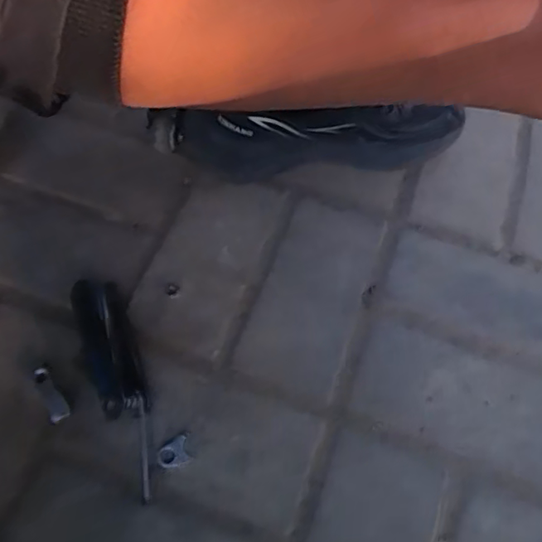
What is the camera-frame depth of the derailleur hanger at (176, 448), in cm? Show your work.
Edge pixels: (179, 434), (179, 467)
Real size parallel to the image plane: about 2.5 cm
Size in the image = 467 - 434 = 33 px
Focal length: about 580 px
Distance from the camera = focal length * real size / size in the image = 580 * 2.5 / 33 = 43.9 cm
